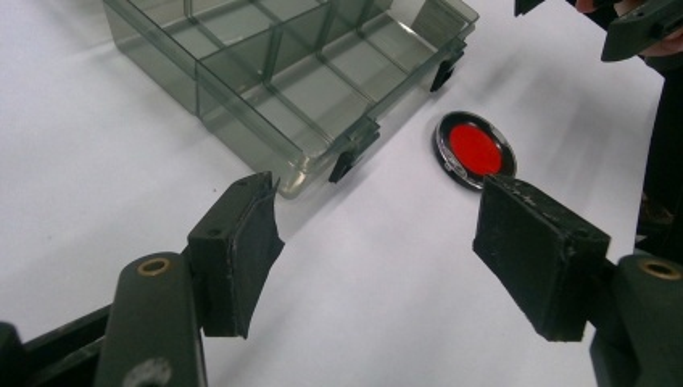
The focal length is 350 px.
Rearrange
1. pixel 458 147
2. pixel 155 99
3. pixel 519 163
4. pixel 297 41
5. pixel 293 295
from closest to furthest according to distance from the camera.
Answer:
1. pixel 293 295
2. pixel 155 99
3. pixel 297 41
4. pixel 458 147
5. pixel 519 163

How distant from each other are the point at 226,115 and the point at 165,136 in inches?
1.49

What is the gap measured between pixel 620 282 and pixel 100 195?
0.570 feet

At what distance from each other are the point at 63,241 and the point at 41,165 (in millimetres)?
36

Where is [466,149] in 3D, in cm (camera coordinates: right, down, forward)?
(8.1, -2.9, 22.8)

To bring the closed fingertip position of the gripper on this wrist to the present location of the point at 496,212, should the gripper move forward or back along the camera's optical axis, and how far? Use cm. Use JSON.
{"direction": "back", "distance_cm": 1.8}

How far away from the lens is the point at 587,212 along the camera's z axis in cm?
25.3

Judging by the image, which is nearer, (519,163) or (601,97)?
(519,163)

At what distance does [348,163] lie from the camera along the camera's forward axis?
6.56 inches

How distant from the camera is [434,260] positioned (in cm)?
18.8

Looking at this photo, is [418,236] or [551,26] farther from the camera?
[551,26]

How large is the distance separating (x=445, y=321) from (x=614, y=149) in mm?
252

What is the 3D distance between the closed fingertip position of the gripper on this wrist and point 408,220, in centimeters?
8.8

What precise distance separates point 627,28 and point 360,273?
17.5 centimetres

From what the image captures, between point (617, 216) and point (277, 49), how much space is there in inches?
10.71

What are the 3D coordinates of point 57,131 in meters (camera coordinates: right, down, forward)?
(-0.125, -0.027, 0.152)

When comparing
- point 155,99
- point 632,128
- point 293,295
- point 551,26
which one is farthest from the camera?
point 551,26

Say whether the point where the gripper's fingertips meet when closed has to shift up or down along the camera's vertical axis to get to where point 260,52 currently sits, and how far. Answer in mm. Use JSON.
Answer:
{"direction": "up", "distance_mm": 74}

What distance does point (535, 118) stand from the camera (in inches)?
11.27

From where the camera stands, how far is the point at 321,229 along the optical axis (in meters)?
0.173

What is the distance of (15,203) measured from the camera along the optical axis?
0.134 m

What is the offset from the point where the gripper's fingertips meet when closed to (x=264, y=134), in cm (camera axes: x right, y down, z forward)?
(-4.1, -2.6, 3.1)

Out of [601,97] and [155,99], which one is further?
[601,97]

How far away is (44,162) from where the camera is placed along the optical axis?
5.69 inches

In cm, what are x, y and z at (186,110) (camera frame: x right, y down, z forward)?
(-8.0, -4.3, 17.9)

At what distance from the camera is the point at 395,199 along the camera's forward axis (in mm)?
198

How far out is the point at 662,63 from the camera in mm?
258
